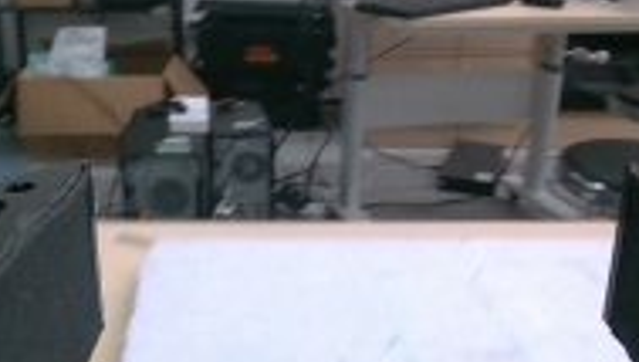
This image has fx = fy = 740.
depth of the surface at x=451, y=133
~2.79 m
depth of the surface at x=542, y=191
~2.19 m
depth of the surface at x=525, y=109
~2.12 m
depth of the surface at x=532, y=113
~2.09 m
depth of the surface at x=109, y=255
~0.46 m
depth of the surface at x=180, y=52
~2.89 m
